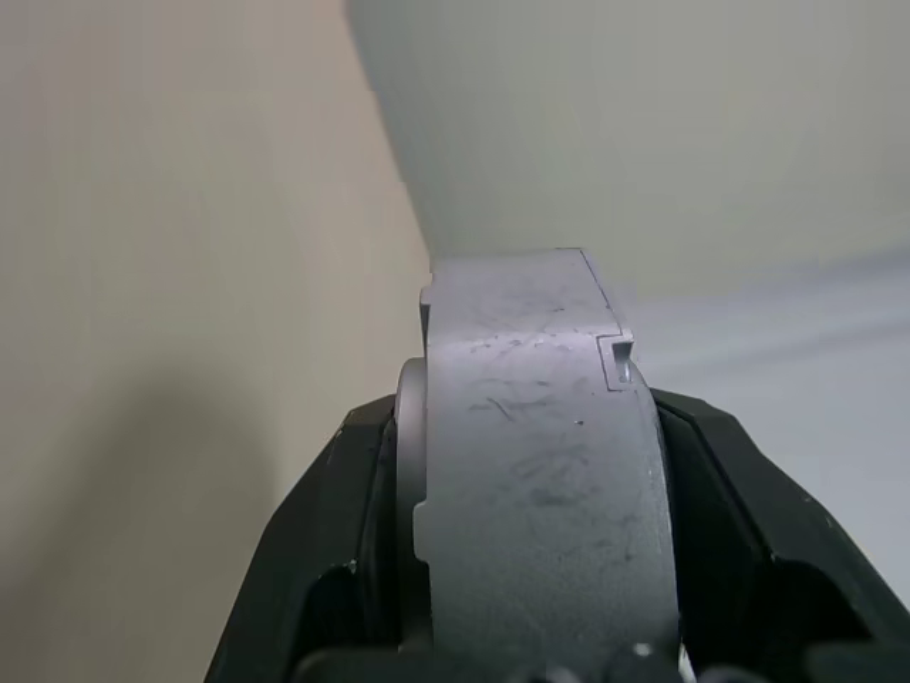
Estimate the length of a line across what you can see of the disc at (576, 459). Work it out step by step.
Actual size: about 2.9 cm
Edge pixels: (427, 474), (662, 452)
Size in the image = sqrt((662 - 427)^2 + (474 - 452)^2) = 236 px
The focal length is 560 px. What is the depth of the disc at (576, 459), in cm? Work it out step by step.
Distance from the camera = focal length * actual size / size in the image = 560 * 2.9 / 236 = 6.9 cm
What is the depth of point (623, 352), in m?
0.078
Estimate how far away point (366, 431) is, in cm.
8.1
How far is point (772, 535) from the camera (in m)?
0.060
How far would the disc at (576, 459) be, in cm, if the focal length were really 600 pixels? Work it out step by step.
Distance from the camera = focal length * actual size / size in the image = 600 * 2.9 / 236 = 7.4 cm
